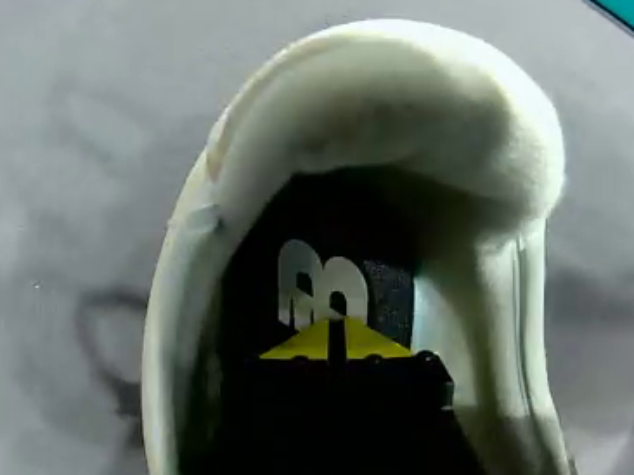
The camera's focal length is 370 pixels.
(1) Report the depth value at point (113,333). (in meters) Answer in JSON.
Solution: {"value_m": 0.133}
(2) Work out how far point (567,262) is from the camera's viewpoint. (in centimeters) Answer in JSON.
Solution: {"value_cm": 16.6}
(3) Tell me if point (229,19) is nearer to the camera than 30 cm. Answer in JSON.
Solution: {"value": true}
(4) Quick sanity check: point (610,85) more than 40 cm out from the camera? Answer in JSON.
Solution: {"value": false}
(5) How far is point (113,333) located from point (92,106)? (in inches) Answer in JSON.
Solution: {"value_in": 3.9}
